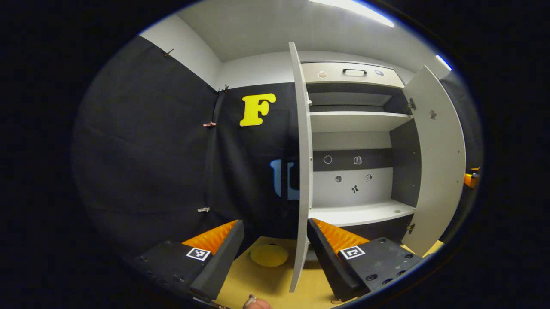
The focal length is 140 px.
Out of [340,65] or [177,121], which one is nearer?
[340,65]

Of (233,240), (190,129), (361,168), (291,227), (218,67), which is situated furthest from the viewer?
(218,67)

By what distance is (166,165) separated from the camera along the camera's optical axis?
0.591 metres

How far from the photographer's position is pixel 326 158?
2.305ft

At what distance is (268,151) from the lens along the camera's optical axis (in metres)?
0.996

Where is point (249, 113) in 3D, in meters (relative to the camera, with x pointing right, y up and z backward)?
(-0.201, 0.393, -1.033)

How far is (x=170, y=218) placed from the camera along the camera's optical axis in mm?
548

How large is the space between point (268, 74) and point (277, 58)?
15.79 inches

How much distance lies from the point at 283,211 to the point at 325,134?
0.679 metres

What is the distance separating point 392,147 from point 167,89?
1379 mm

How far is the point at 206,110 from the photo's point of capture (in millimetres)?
926

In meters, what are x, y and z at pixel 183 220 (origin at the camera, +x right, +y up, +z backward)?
(-0.567, -0.453, -0.633)

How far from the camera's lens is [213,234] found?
0.327 ft

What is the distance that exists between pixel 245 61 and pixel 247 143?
1.356 meters

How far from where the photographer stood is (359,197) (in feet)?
2.040

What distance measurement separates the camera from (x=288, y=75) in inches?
42.86

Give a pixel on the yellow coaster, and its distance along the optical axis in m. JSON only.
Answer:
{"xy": [269, 255], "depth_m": 0.527}

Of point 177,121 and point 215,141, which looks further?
point 215,141
